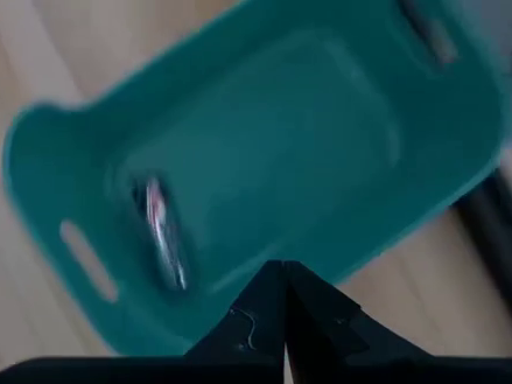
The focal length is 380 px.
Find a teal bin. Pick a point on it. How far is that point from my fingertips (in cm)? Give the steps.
Where the fingertips would meet: at (277, 277), depth ≈ 10.9 cm
Teal bin: at (313, 120), depth ≈ 17.5 cm
Ahead = object depth - fingertip depth = 17.5 - 10.9 = 6.6 cm
Right of the fingertips ≈ 2.3 cm
Down from the fingertips ≈ -6.1 cm
Distance = sqrt(ahead^2 + right^2 + down^2) = sqrt(6.6^2 + 2.3^2 + (-6.1)^2) = 9.3 cm
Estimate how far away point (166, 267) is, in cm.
16.9
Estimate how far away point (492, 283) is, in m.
0.174
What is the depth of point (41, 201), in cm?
13.1
